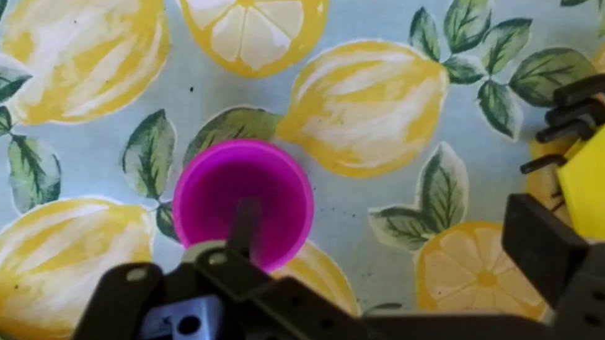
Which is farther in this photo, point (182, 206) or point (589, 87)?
point (589, 87)

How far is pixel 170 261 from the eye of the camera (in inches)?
8.66

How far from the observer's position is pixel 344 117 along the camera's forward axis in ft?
0.759

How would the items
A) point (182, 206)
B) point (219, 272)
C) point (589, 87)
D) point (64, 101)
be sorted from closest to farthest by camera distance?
1. point (219, 272)
2. point (182, 206)
3. point (64, 101)
4. point (589, 87)

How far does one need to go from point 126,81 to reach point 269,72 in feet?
0.222

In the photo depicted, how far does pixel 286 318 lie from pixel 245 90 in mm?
153

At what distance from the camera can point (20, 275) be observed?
20.9 centimetres

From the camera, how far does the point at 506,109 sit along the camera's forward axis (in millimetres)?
246

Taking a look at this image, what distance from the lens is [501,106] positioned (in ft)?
0.806

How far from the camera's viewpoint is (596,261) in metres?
0.112

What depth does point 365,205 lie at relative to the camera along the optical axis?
0.774 feet

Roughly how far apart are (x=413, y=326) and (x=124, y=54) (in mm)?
180

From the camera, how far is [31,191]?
0.683ft

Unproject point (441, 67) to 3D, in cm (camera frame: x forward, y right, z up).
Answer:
(23.9, 7.3, 5.4)

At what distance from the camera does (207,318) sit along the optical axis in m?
0.116

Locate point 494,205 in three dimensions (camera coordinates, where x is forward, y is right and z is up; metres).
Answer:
(0.248, 0.104, -0.019)

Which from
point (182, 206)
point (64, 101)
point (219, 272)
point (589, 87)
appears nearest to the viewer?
point (219, 272)

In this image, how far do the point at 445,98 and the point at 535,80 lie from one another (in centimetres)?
5.3

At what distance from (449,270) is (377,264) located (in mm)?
40

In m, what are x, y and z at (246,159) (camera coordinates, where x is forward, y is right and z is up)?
(0.197, -0.024, 0.005)

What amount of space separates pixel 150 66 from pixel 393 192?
13.7 cm

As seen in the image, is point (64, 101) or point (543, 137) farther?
point (543, 137)

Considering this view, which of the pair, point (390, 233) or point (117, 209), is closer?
point (117, 209)
